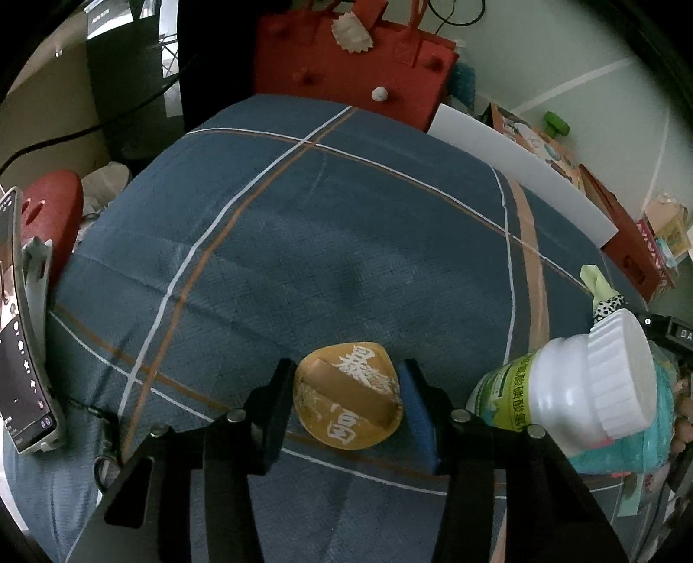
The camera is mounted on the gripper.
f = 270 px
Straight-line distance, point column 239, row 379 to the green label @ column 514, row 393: 5.0 inches.
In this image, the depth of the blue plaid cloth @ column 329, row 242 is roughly 6.2 inches.
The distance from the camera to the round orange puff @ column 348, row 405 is 4.2 inches.
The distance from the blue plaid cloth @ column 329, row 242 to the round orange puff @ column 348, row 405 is 3.7 inches.
